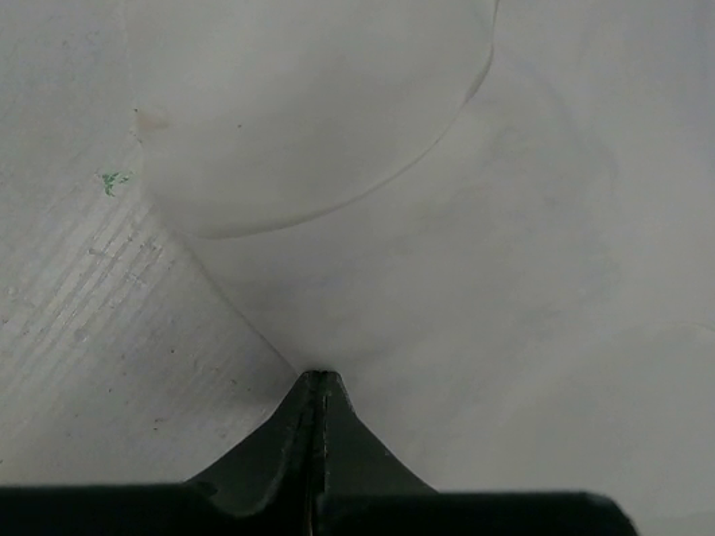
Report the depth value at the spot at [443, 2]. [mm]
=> It's roughly 131 mm from the lens.
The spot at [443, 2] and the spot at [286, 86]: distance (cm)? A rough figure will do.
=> Around 4 cm.
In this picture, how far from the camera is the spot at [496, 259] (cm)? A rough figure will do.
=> Roughly 15 cm from the viewpoint.
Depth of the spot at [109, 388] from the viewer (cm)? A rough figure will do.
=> That's 14 cm.
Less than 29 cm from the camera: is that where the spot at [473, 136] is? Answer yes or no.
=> yes
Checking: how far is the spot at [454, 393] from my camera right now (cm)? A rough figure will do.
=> 16 cm or so.
